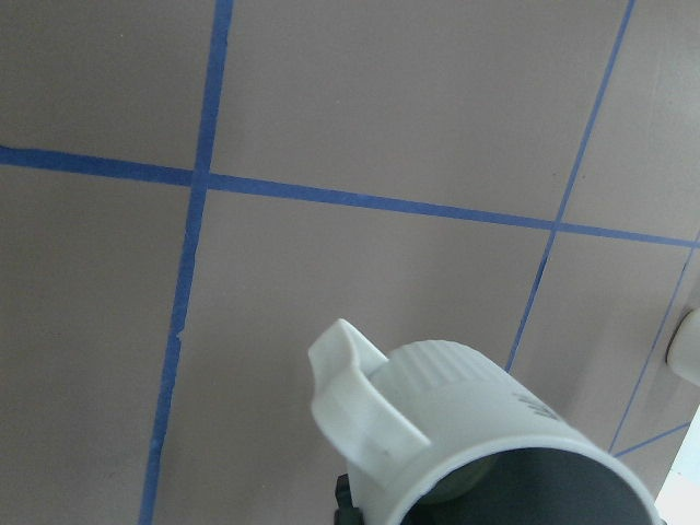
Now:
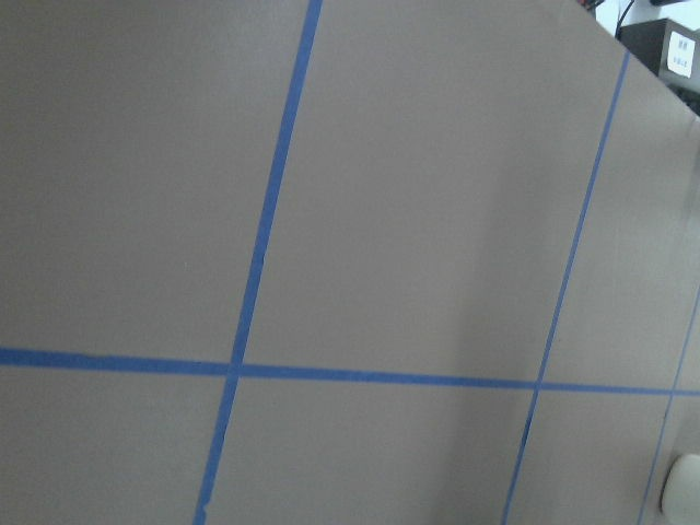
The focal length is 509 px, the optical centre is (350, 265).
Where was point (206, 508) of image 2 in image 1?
[180, 335]
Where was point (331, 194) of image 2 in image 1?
out of view
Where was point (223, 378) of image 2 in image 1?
[188, 186]
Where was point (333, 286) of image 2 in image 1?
[317, 80]
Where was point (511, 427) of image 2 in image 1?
[522, 268]
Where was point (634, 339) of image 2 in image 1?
[664, 181]
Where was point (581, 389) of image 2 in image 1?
[600, 232]
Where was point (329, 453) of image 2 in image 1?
[320, 283]
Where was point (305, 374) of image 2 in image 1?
[288, 190]
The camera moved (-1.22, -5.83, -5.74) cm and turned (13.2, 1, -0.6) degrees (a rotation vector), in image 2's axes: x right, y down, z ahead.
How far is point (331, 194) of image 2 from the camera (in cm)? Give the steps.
Match in image 1: out of view, so can't triangulate
Depth by eye ≈ 39.2 cm
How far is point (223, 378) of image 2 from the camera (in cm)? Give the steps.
Match in image 1: (188, 186)
Lens distortion: small
With the camera's turn undone = (188, 186) rotated by (-13.2, -1, 0.6) degrees = (180, 302)
Disparity in y = 302 − 378 = -76 px
Pixels from centre = 302 − 265 = 37 px
Depth = (focal length × move down − pixels from centre × move ahead) / disparity = (509 × (-5.83) − 37 × (-5.74)) / (-76) = (-2967.47 − (-212.38)) / (-76) = -2755.09 / (-76) = 36.3 cm
